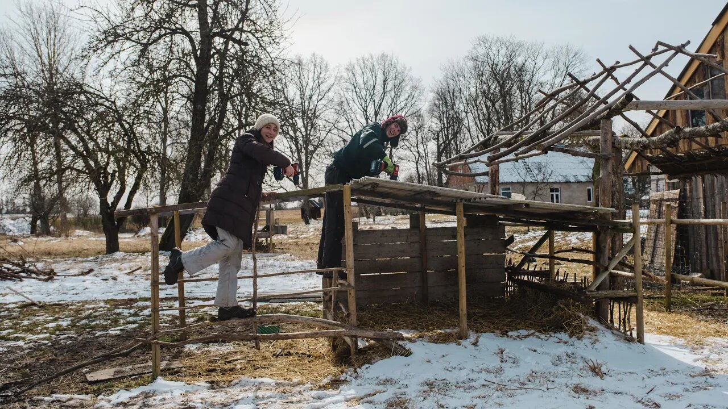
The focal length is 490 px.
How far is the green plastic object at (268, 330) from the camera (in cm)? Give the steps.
Endpoints: (256, 329), (281, 329)
Real size ≈ 24.1 cm
Size in the image = 281 - 256 = 25 px
Depth = focal length × real size / size in the image = 490 × 24.1 / 25 = 472.4 cm
